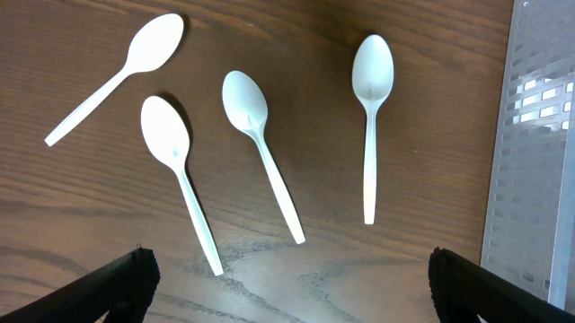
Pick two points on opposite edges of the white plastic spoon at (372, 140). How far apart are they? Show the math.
Actual span ≈ 17.0 cm
Endpoints: (372, 35), (372, 223)
Span in pixels = 223 - 35 = 188 px
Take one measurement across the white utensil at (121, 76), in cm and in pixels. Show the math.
Actual span ≈ 16.3 cm
Endpoints: (55, 143), (180, 18)
Span in pixels = √((180 - 55)² + (143 - 18)²) = 177 px
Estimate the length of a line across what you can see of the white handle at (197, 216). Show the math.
Actual span ≈ 9.9 cm
Endpoints: (179, 172), (220, 273)
Span in pixels = √((220 - 179)² + (273 - 172)²) = 109 px
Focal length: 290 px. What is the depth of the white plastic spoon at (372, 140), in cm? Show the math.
Distance = focal length × actual span / span in pixels = 290 × 17.0 / 188 = 26.2 cm
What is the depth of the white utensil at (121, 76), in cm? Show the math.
Distance = focal length × actual span / span in pixels = 290 × 16.3 / 177 = 26.7 cm
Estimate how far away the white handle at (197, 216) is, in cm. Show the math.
Distance = focal length × actual span / span in pixels = 290 × 9.9 / 109 = 26.3 cm
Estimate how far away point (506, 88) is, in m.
0.27
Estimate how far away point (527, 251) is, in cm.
21.6
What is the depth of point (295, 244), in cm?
26.5
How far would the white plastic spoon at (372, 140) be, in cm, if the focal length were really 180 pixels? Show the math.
Distance = focal length × actual span / span in pixels = 180 × 17.0 / 188 = 16.3 cm
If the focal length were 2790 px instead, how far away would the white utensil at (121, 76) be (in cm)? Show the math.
Distance = focal length × actual span / span in pixels = 2790 × 16.3 / 177 = 256.9 cm
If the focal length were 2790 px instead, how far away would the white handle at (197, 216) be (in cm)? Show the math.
Distance = focal length × actual span / span in pixels = 2790 × 9.9 / 109 = 253.4 cm
